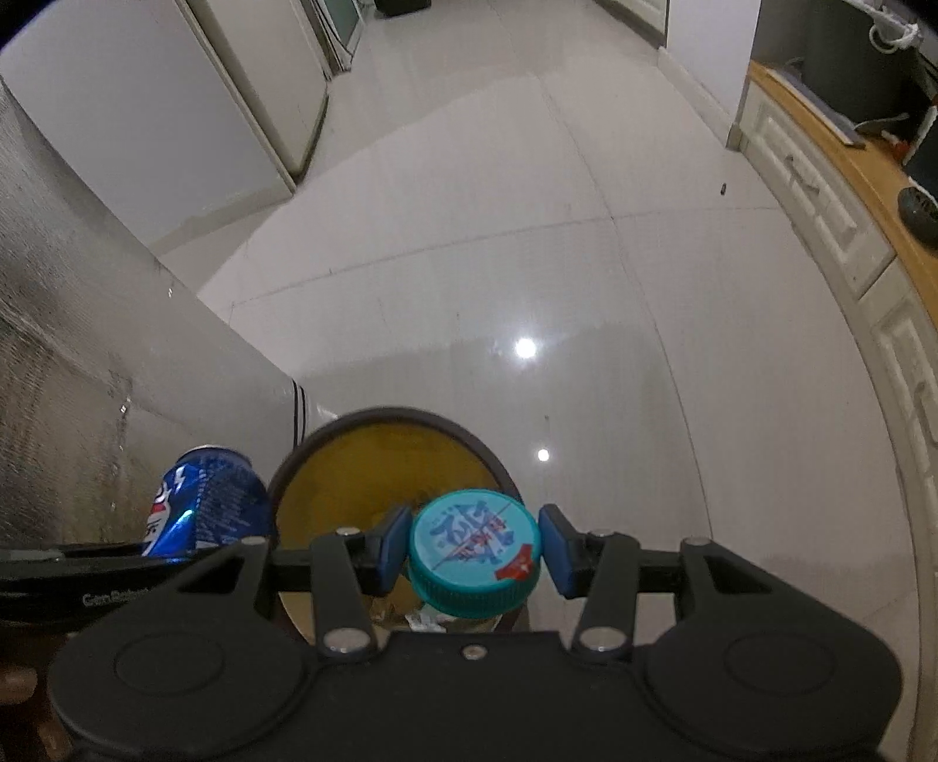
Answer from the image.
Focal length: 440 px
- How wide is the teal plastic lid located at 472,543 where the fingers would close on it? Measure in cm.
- 3.7 centimeters
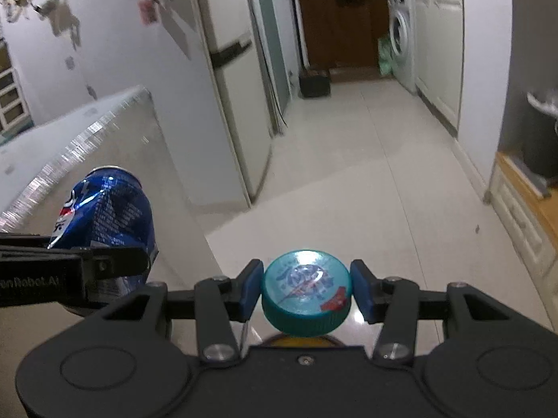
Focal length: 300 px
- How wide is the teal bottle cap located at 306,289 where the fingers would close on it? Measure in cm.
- 3.8 centimeters
